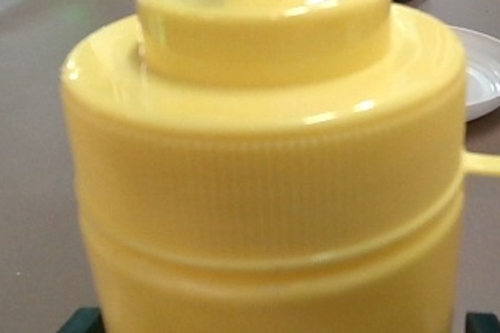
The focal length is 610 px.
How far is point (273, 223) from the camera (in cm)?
8.5
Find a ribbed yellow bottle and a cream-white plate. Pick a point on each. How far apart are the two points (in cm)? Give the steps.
Ribbed yellow bottle: at (268, 122), depth ≈ 8.1 cm
Cream-white plate: at (496, 67), depth ≈ 48.5 cm
Gap in the image plane ≈ 14.4 cm
Depth gap = 48.5 - 8.1 = 40.4 cm
Distance = sqrt(gap in the image plane^2 + depth gap^2) = sqrt(14.4^2 + 40.4^2) = 42.9 cm
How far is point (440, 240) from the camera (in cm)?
10.2
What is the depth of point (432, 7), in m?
0.693
